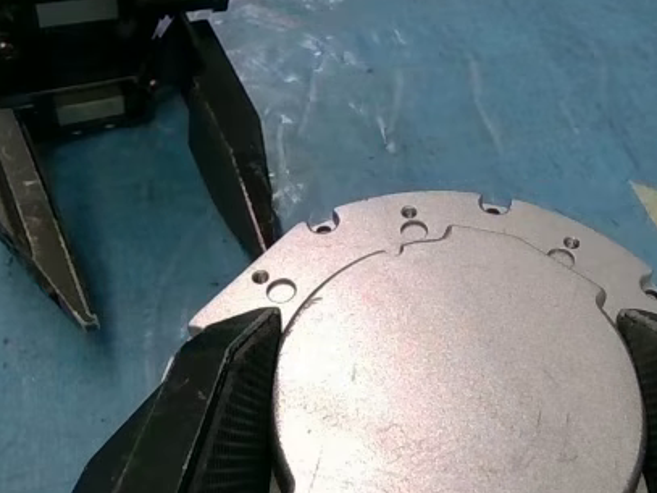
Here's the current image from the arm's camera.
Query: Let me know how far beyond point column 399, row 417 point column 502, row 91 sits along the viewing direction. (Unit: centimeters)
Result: 11.8 centimetres
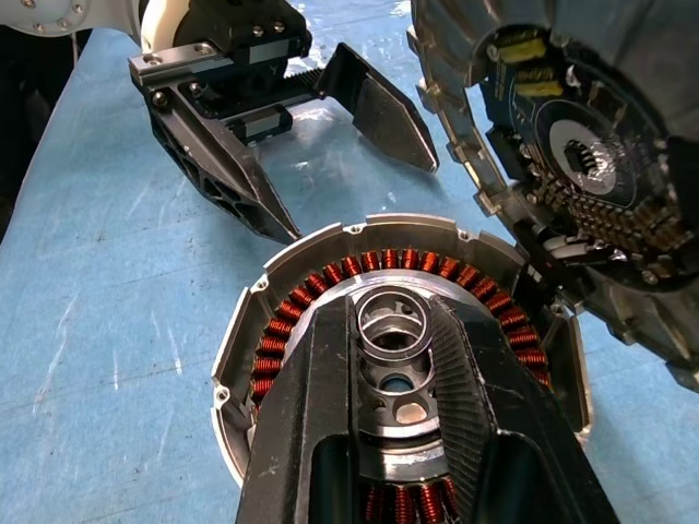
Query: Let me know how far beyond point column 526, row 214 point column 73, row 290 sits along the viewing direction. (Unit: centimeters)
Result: 7.2 centimetres
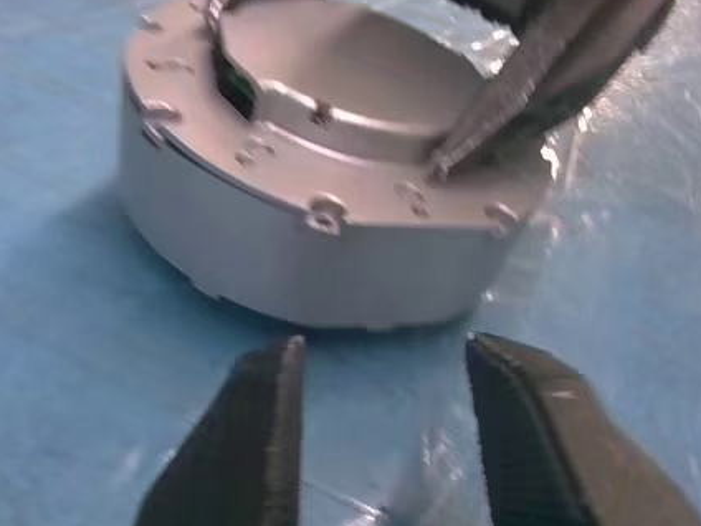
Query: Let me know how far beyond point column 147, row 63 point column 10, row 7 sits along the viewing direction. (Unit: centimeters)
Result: 9.2 centimetres
